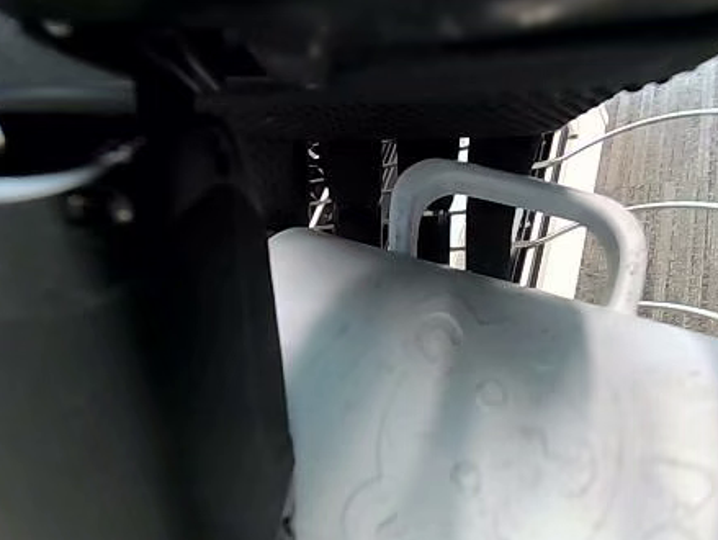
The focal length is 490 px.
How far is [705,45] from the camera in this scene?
0.050 meters

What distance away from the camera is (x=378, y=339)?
0.083 metres

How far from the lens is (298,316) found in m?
0.089

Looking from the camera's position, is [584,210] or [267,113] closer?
[267,113]

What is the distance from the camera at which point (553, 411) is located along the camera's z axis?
75 mm

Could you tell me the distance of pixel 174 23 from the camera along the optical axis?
2.01 inches

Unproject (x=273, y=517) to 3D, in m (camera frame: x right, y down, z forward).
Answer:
(-0.011, 0.032, 0.066)

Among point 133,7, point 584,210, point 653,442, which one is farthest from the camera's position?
point 584,210

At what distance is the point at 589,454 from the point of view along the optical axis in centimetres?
7.2

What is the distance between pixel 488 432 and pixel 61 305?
0.192 ft

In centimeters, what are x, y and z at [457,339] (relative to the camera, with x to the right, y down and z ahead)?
(1.6, 1.2, 8.1)

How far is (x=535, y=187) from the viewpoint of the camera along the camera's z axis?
0.101 metres

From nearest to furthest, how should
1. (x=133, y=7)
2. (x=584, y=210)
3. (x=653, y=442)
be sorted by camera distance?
1. (x=133, y=7)
2. (x=653, y=442)
3. (x=584, y=210)

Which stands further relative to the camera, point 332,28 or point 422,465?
point 422,465

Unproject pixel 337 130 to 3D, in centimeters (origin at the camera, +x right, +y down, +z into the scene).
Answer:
(-0.4, -2.3, 8.3)

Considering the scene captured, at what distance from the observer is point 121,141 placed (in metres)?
0.049

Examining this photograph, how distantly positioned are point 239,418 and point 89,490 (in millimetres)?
16

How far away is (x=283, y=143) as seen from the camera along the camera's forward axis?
95mm

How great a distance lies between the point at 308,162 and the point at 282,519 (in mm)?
73

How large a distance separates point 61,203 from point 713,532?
8.6 cm

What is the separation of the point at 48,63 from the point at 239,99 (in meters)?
0.020

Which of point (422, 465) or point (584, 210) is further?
point (584, 210)

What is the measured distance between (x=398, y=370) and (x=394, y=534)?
0.92 inches
